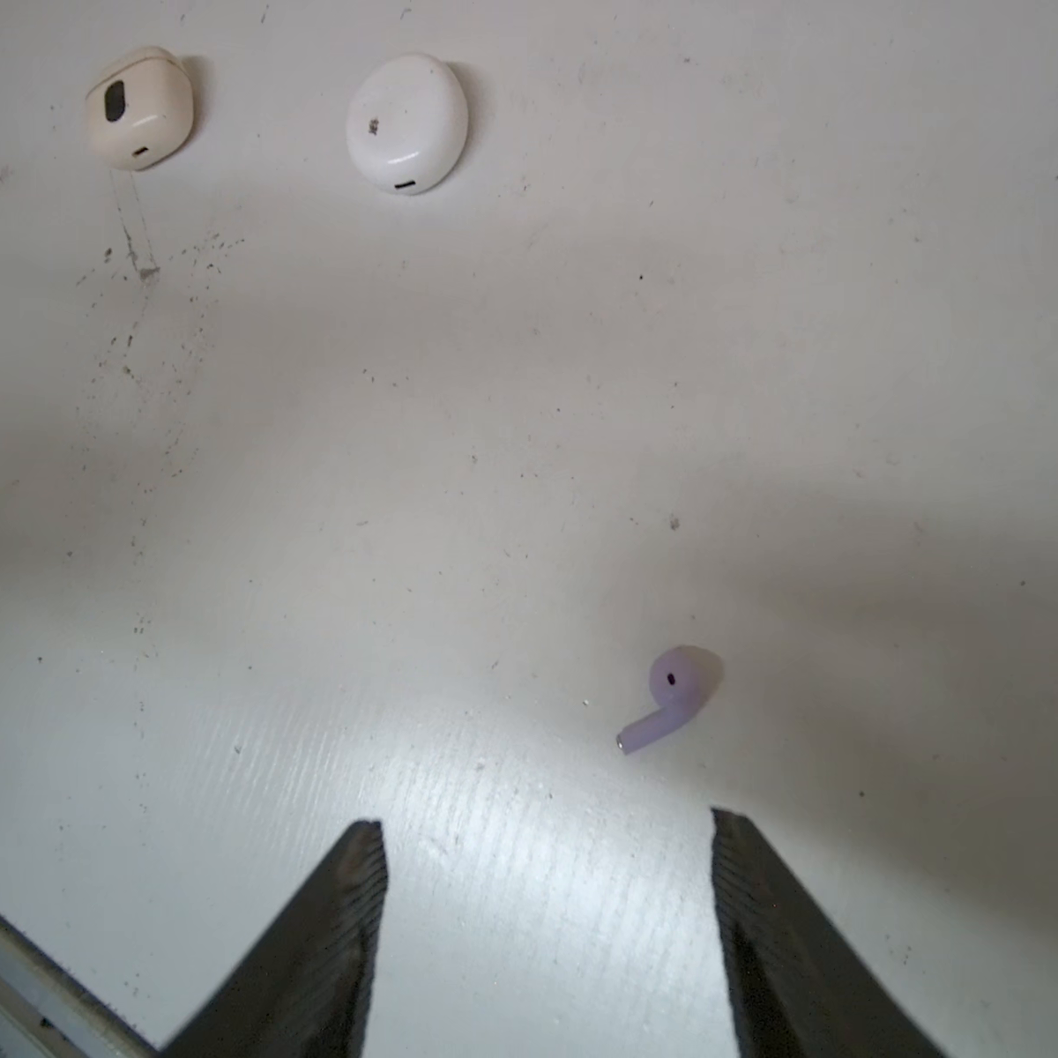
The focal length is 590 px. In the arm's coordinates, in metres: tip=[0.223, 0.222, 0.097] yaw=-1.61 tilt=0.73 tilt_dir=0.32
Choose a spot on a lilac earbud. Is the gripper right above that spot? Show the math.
Lilac earbud: pixel (677, 681)
Where the gripper would land: (631, 762)
Error right in the image ≈ 0.015 m
Error up in the image ≈ 0.023 m
Image right, in the arm's axes = (cos(yaw), sin(yaw)) = (cos(-1.61), sin(-1.61)) = (-0.039, -0.999)
Image up, in the arm's axes = (-sin(yaw), cos(yaw)) = (0.999, -0.039)
Move = error right · image right + error up · image up = 0.015 · (-0.039, -0.999) + 0.023 · (0.999, -0.039) = (0.022, -0.016) m
Target = tip + move = (0.223, 0.222) + (0.022, -0.016) = (0.245, 0.206) m
Distance to move = √(0.022² + (-0.016)²) = 0.027 m
Lined up (within 0.02 m)? 0.027 ≥ 0.02, so no
